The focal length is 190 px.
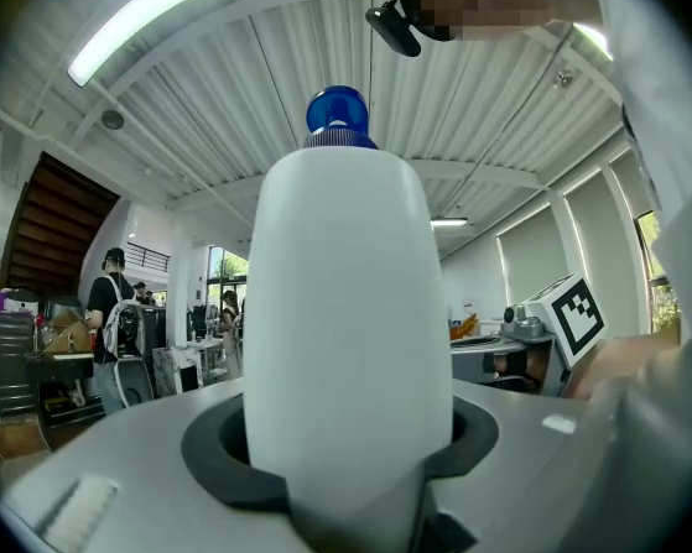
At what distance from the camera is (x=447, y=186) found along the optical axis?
2.453 m

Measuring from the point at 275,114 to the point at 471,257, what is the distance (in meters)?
5.129

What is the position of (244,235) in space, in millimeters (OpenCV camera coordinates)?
(-2172, -881, 3668)

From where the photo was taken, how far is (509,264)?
10.897 feet

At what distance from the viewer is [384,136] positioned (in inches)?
64.98

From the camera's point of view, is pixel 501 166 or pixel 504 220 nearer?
pixel 501 166

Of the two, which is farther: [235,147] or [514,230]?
[514,230]

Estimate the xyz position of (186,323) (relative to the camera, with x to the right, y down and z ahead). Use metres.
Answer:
(-2.411, 0.706, 2.268)

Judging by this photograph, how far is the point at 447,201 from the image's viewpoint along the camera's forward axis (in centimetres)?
283.7

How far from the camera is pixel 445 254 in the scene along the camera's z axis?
5215 millimetres

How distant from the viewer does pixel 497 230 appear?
3452mm

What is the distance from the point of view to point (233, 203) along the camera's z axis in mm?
2481

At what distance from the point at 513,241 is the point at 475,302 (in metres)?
1.843

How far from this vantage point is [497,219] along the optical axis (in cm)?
307.5

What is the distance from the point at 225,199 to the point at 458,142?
9.488ft

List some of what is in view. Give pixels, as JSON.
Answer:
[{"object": "bottle", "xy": [338, 333]}]

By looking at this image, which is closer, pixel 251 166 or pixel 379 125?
pixel 379 125

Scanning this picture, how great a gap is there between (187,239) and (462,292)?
6416 mm
